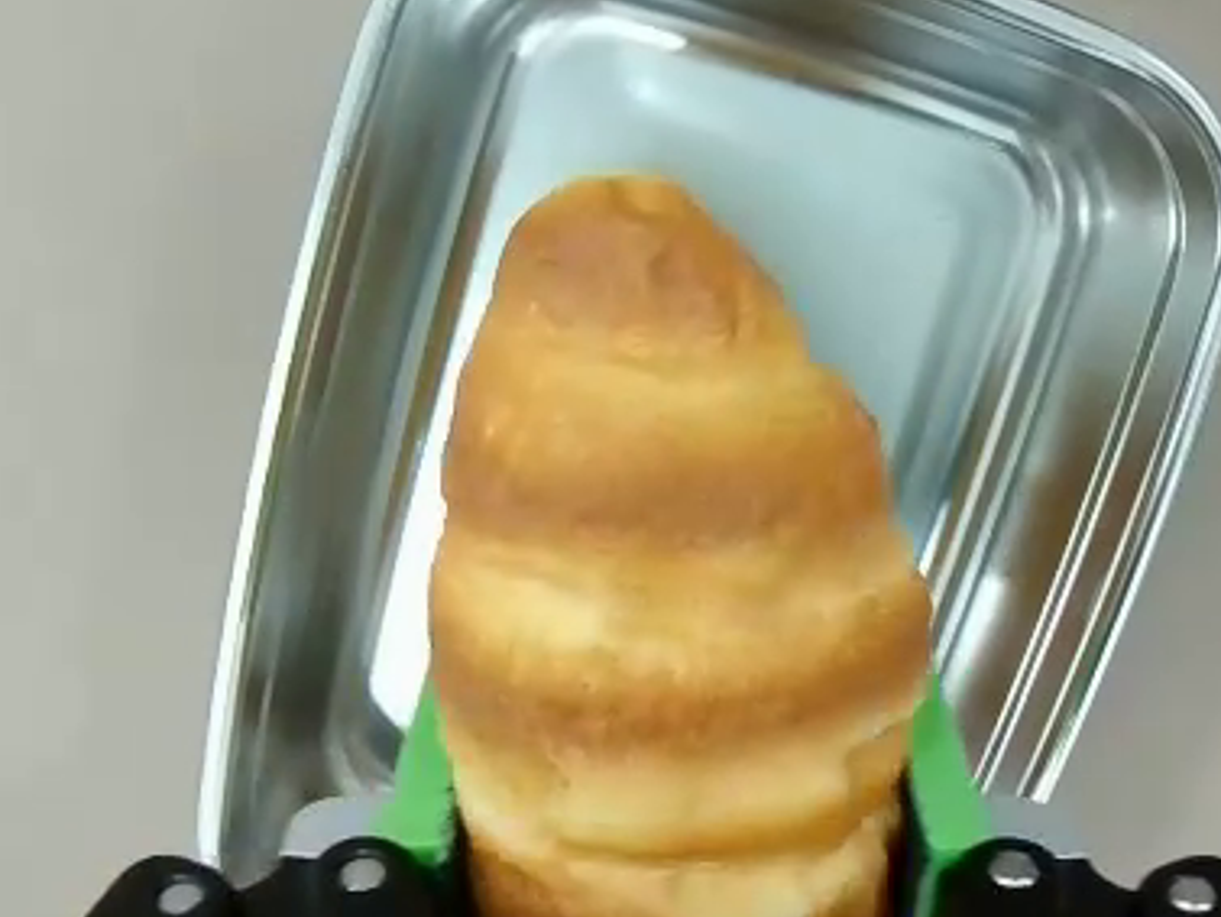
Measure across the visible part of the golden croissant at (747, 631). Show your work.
Real size: about 4.9 cm
Edge pixels: (432, 631), (927, 631)
Size in the image = 927 - 432 = 495 px
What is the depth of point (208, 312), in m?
0.210
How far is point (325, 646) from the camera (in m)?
0.198
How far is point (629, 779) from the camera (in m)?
0.100
